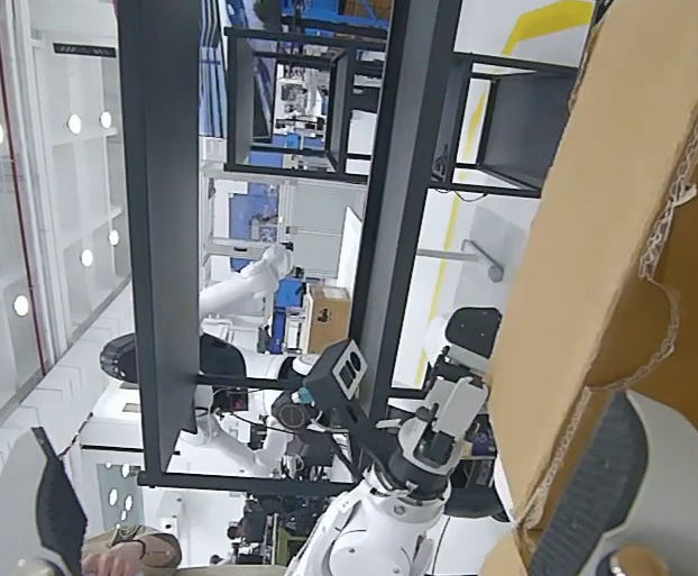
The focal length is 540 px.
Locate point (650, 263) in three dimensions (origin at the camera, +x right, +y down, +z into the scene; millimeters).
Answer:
(107, -7, 198)

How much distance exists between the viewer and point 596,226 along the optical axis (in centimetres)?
22.0

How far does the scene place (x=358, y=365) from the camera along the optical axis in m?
0.460

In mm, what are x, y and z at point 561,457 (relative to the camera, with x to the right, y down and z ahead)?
(94, 78, 236)

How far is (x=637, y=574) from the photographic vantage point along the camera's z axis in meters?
0.064

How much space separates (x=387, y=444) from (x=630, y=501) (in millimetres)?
376

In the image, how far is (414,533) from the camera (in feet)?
1.464

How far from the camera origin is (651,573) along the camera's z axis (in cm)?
6.4

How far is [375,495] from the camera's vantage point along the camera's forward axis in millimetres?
443

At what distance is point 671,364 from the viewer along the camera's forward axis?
21.6 centimetres

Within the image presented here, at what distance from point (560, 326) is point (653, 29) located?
11.6 centimetres

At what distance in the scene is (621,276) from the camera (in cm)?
20.3

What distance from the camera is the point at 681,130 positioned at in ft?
0.597

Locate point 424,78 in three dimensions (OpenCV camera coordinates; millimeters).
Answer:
(83, -232, 664)

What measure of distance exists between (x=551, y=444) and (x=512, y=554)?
2.56 inches
